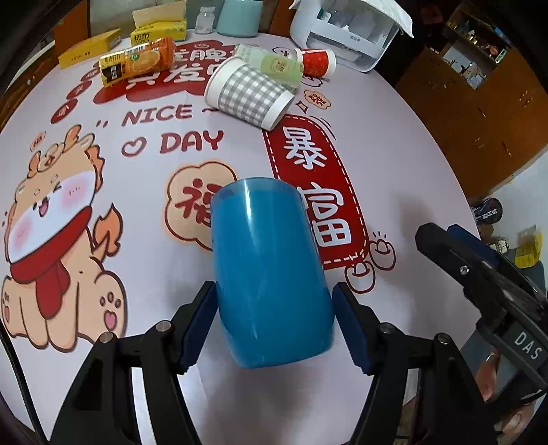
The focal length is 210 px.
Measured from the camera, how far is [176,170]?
0.600 feet

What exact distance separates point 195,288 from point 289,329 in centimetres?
9.1

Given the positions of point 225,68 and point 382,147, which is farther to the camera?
point 382,147

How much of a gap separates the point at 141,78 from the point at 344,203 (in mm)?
369

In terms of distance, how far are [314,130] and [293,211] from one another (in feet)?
0.65

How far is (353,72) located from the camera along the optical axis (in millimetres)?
445

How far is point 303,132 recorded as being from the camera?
0.834 feet

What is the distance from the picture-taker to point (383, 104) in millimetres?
401

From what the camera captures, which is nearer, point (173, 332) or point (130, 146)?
point (173, 332)

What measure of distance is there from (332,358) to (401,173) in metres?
0.30

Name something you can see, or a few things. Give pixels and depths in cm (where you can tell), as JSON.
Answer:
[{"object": "red paper cup", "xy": [315, 62], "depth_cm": 29.5}, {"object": "orange juice bottle", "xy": [137, 63]}, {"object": "blue cup", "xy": [271, 270], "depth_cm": 9.9}, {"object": "grey checked paper cup", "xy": [250, 92], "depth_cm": 18.3}, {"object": "green bottle", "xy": [271, 65], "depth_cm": 22.7}]

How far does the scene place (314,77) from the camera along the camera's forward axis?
346mm

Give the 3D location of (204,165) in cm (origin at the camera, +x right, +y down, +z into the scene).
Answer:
(-6.7, -6.7, 19.4)

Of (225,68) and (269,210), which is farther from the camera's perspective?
(225,68)

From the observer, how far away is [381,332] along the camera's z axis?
6.9 cm

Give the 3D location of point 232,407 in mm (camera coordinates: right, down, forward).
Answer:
(-31, 137, 121)

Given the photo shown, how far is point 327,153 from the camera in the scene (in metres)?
0.25

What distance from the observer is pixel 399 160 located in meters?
0.31
